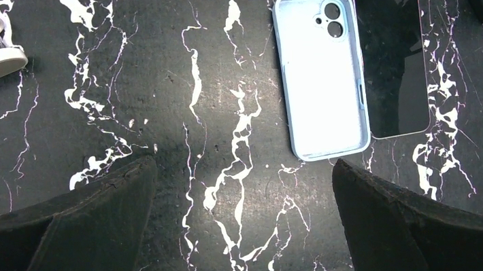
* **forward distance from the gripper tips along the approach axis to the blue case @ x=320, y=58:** 6 inches
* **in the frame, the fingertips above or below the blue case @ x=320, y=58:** below
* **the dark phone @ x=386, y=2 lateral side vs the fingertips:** right
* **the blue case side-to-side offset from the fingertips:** right: 3 inches
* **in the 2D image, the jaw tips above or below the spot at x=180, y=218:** above
